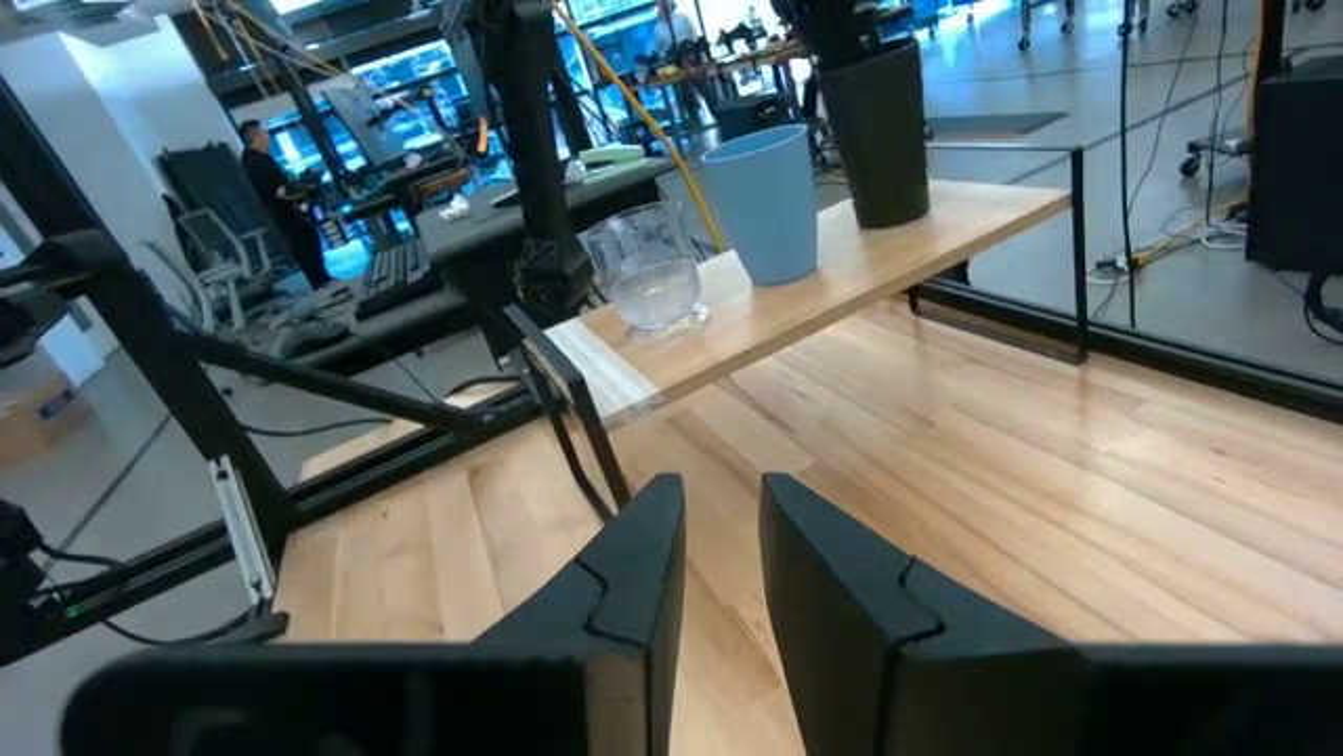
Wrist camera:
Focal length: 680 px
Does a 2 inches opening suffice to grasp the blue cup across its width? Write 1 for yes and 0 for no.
0
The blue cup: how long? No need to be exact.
4 inches.
